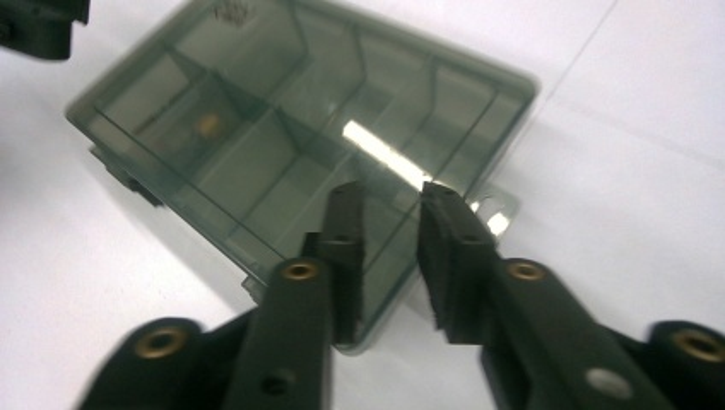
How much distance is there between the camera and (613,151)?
0.19 meters

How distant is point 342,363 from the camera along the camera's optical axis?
16.3 cm

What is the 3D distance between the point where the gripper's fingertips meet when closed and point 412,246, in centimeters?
2.6

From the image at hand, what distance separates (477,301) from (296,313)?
3.9 cm

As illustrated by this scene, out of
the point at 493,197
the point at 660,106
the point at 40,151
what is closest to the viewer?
the point at 493,197

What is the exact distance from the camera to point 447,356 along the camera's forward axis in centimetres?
15.8

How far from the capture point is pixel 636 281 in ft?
0.52

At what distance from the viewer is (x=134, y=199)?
0.715 feet

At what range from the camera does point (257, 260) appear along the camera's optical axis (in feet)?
0.47

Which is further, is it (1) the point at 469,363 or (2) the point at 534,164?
(2) the point at 534,164

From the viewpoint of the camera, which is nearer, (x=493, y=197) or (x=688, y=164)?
(x=493, y=197)

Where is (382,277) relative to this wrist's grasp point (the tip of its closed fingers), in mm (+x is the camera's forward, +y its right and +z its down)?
(21, -2, 20)

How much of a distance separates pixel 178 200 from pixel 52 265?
110mm

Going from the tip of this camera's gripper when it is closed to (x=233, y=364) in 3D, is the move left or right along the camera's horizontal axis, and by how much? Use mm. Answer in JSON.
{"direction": "left", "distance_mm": 31}

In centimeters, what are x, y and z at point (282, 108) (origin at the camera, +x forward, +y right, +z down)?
(17.9, -3.8, -4.6)

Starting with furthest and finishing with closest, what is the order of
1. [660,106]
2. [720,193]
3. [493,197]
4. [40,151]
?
[40,151] → [660,106] → [720,193] → [493,197]

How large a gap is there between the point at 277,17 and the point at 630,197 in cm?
20.7

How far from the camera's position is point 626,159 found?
18.3 centimetres

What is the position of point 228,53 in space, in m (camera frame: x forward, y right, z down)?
(0.201, -0.072, -0.082)

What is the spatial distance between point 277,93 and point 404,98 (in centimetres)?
9.9

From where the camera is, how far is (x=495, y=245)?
7.6 cm

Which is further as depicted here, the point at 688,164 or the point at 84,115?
the point at 84,115

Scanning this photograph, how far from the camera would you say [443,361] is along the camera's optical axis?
0.16 m

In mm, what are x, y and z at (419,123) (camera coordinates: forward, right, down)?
(204, 32, -45)

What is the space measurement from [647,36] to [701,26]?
0.03m

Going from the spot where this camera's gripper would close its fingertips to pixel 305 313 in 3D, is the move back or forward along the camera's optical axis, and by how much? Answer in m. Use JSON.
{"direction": "back", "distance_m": 0.050}

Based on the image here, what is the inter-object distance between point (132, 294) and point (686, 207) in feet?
0.90
